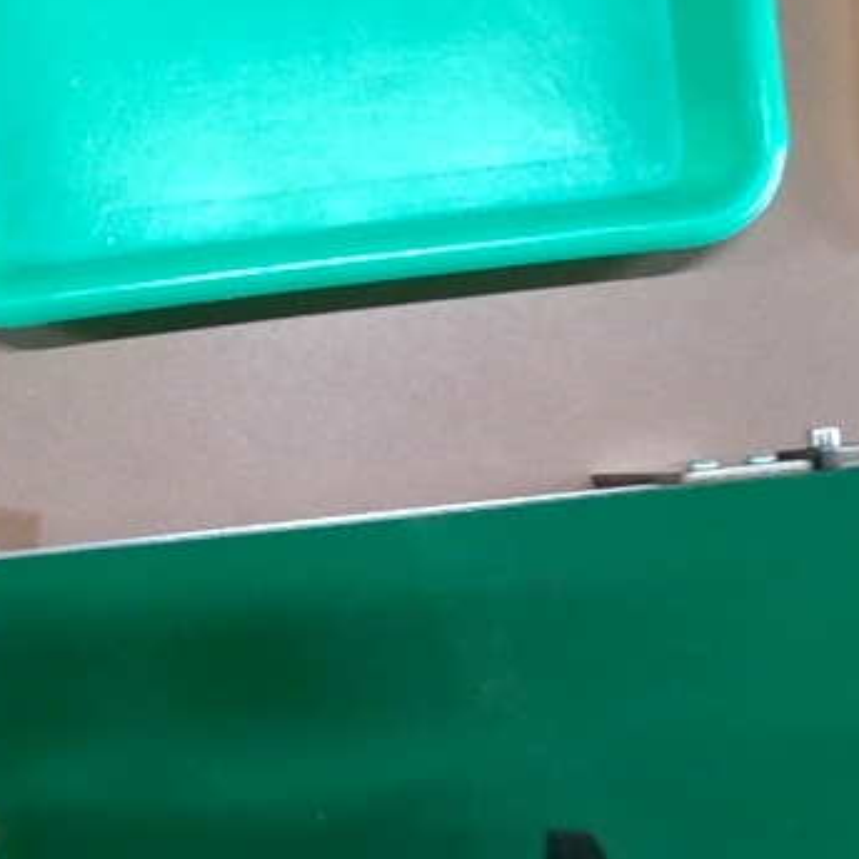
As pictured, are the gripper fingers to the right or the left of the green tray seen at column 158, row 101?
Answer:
right
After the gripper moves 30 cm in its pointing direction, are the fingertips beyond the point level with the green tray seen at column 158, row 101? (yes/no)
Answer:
yes
